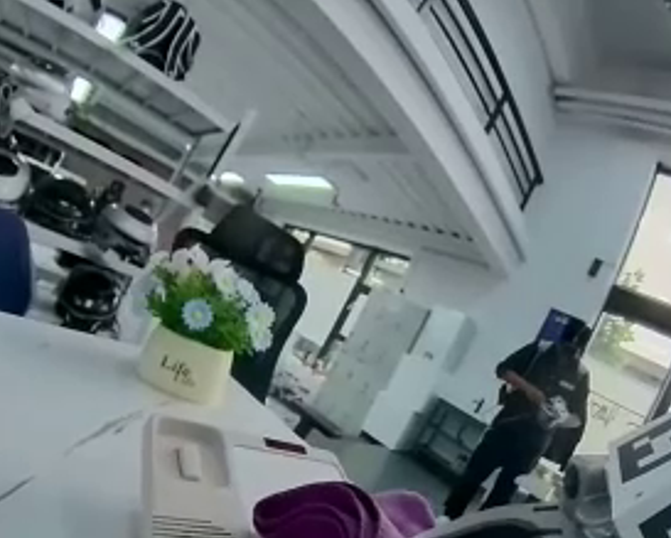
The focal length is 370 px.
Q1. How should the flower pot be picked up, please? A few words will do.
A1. Grip the pot's sides gently, keeping it upright

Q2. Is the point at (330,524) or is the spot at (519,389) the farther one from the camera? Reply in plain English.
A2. Comparing how far the point at (330,524) and the spot at (519,389) are from the camera, the farther is the spot at (519,389).

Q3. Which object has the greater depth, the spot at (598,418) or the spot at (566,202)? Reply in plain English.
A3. Between the spot at (598,418) and the spot at (566,202), the object deeper in the scene is the spot at (566,202).

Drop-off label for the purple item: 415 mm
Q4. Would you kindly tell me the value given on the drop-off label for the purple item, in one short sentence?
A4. The drop-off label gives 415 mm.

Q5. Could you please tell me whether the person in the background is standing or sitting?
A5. Standing

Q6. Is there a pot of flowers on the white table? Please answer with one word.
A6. Yes

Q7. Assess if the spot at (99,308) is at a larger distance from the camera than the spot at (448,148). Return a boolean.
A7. False

